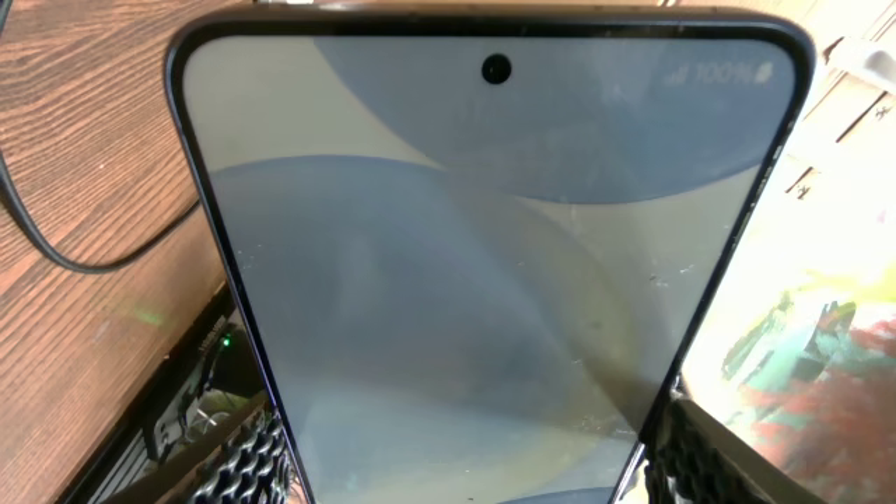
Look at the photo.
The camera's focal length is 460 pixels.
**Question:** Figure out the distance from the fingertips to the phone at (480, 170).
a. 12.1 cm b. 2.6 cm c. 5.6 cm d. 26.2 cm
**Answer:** c

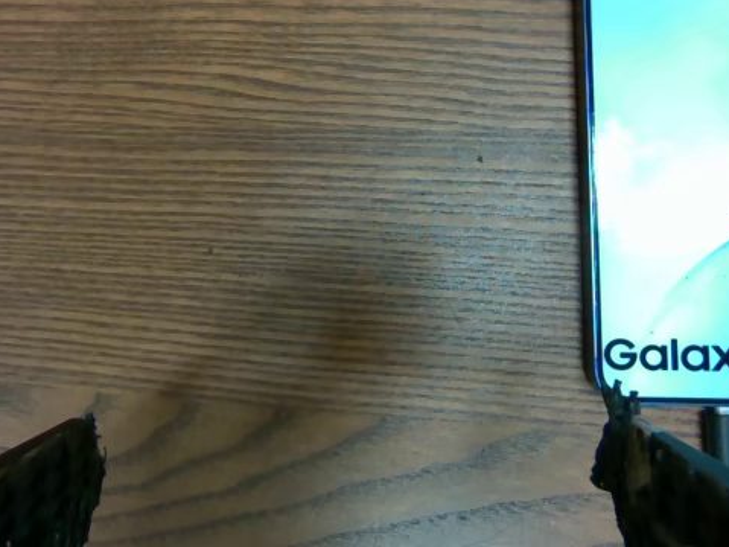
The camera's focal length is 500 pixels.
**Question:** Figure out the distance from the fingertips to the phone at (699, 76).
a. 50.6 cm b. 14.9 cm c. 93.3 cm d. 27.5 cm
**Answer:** b

